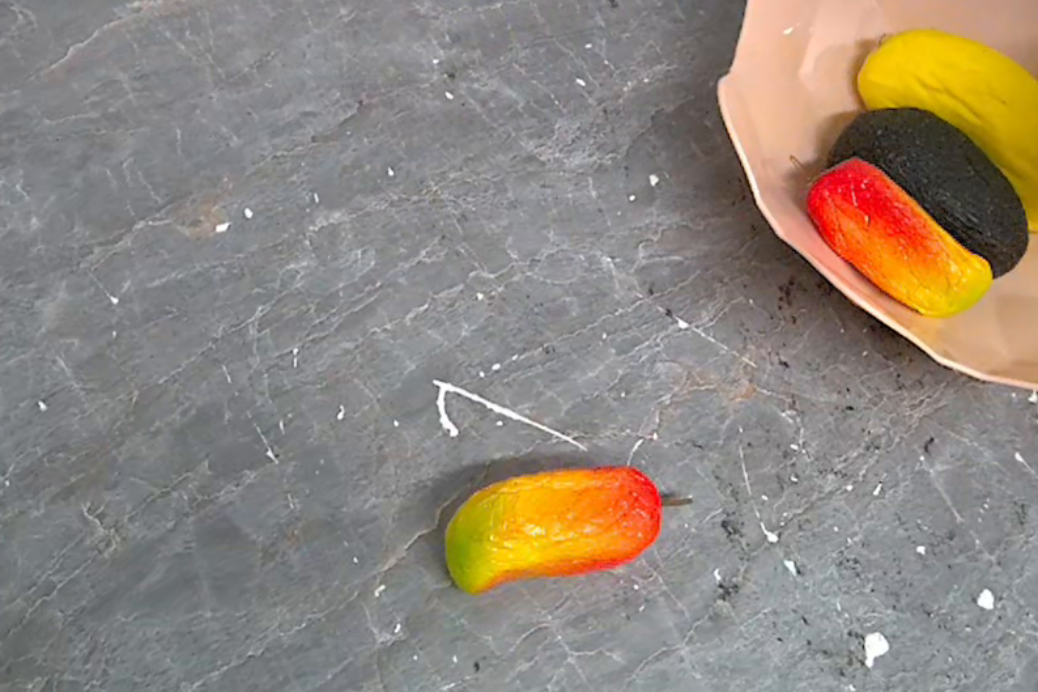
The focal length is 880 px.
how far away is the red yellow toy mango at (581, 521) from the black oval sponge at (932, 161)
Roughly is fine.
Best guess: 22 centimeters.
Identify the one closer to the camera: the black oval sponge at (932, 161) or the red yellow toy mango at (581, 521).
The red yellow toy mango.
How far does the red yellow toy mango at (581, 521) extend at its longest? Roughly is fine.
Probably 8 centimeters.
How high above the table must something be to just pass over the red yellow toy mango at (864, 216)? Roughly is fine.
Its top is 5 centimeters up.
